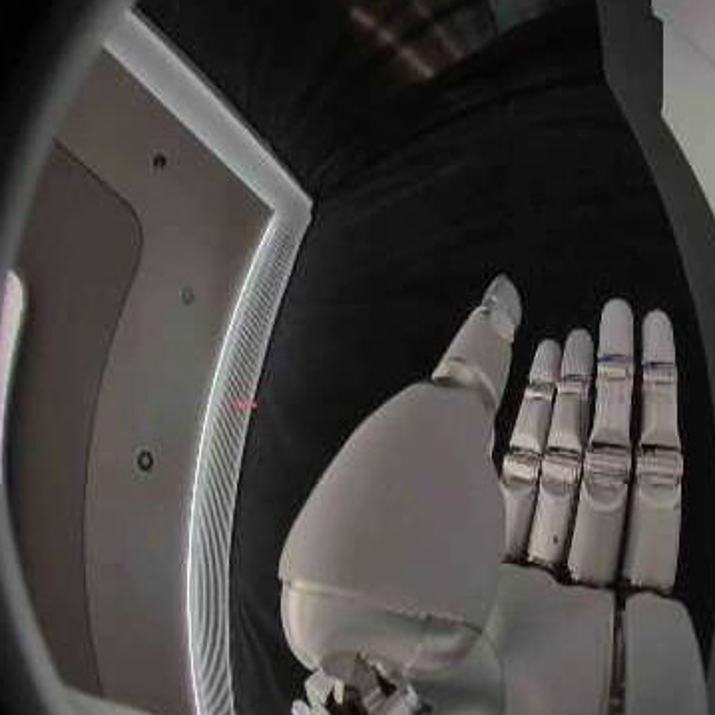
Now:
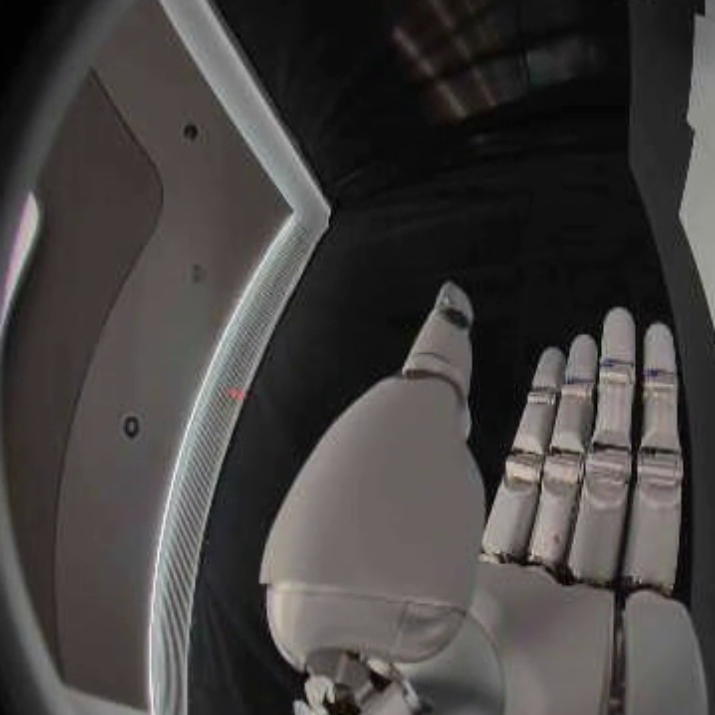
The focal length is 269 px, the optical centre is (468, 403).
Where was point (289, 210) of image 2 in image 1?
[270, 211]
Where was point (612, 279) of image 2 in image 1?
[604, 209]
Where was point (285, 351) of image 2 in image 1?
[285, 350]
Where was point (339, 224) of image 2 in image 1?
[322, 212]
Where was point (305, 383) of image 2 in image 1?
[308, 376]
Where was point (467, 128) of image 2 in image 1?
[436, 87]
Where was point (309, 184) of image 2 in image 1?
[286, 181]
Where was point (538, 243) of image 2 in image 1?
[524, 187]
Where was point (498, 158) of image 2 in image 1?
[473, 111]
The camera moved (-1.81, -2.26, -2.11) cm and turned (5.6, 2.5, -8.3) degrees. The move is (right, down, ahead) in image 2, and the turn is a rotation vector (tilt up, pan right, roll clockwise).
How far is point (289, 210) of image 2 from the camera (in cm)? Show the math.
Same point in image 1: (270, 211)
Lens distortion: too large to triangulate
Depth ≈ 124.4 cm
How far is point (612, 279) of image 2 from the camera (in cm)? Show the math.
Same point in image 1: (604, 209)
Lens distortion: too large to triangulate
Depth ≈ 74.4 cm
